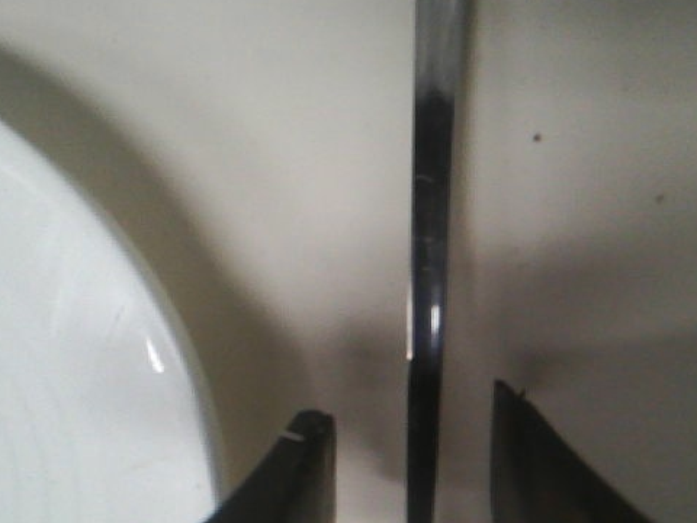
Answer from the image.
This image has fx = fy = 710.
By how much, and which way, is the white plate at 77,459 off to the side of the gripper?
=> left 7.1 centimetres
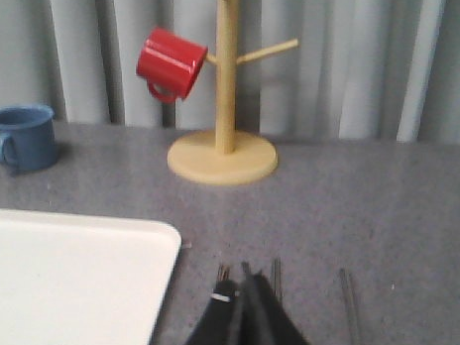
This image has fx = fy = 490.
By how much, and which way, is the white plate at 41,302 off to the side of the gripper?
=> left 17.0 centimetres
